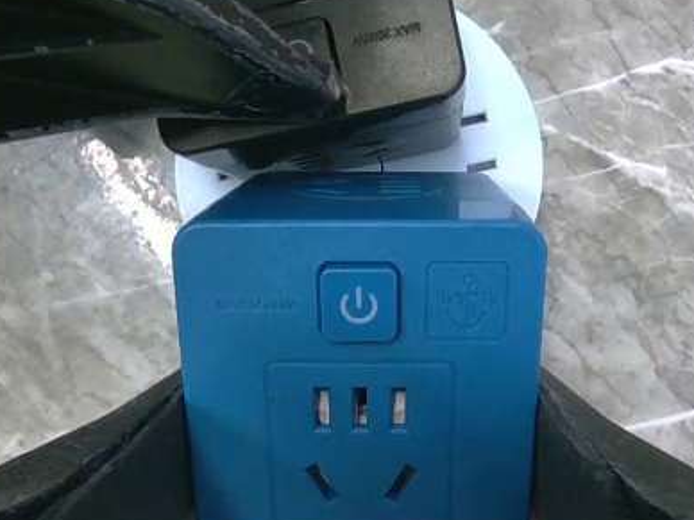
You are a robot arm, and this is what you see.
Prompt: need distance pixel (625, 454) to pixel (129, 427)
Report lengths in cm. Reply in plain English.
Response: Around 7.0cm.

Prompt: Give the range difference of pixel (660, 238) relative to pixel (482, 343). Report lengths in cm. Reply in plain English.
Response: Close to 9.8cm.

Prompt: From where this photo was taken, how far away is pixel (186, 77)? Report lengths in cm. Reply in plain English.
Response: Estimated at 11.3cm.

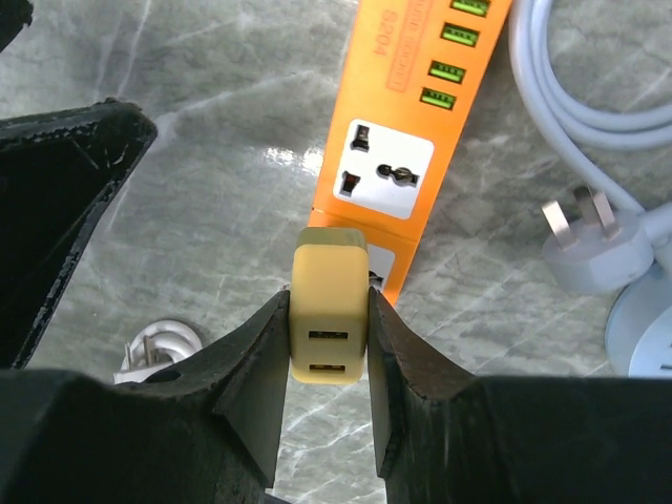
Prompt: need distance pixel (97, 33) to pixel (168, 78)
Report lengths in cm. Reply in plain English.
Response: Around 3.9cm.

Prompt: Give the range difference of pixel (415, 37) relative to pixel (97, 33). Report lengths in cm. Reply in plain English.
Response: Close to -5.1cm.

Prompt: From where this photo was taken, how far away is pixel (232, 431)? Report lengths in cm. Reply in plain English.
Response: Estimated at 7.9cm.

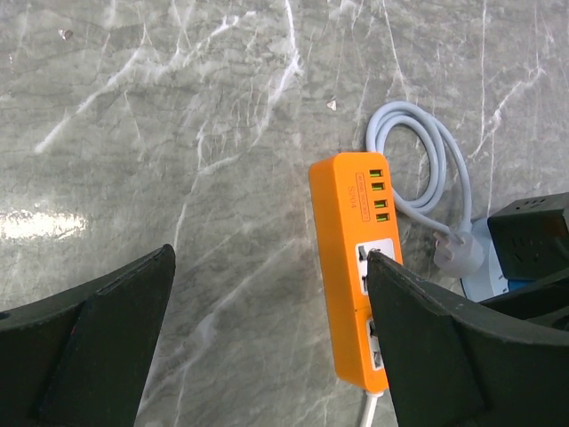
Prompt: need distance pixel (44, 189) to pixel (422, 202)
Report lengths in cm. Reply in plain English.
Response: Around 27.3cm.

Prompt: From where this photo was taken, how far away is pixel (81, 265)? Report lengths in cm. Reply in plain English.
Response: Estimated at 17.8cm.

